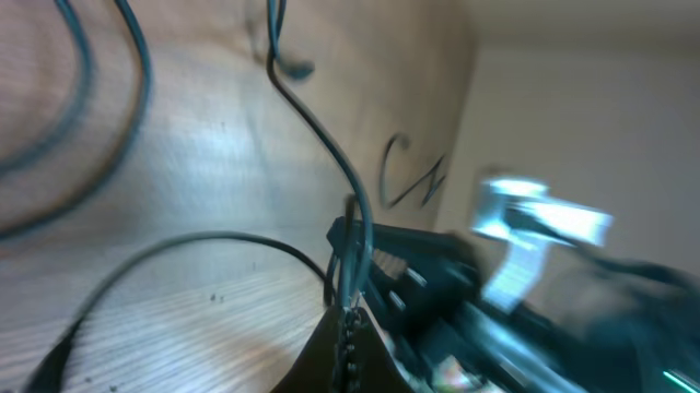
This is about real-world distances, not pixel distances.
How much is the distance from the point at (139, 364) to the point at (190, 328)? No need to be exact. 0.05 metres
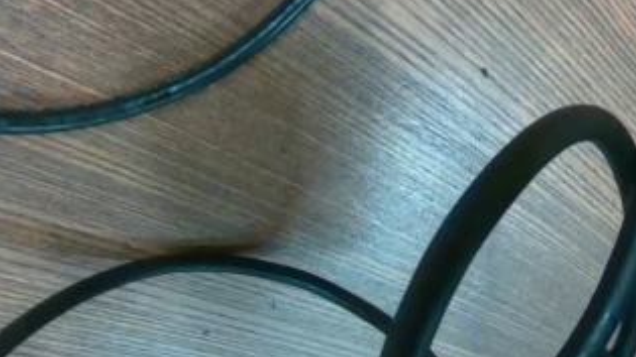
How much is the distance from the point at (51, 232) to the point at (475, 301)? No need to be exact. 0.16 metres
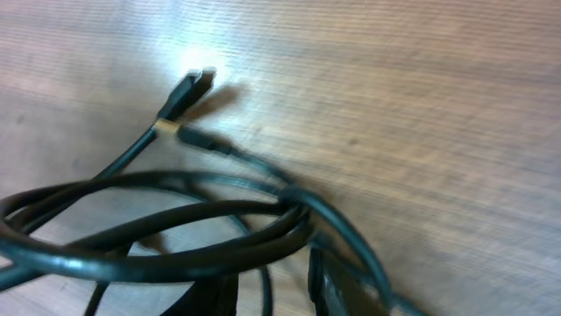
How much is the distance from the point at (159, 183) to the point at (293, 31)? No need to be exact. 0.11 metres
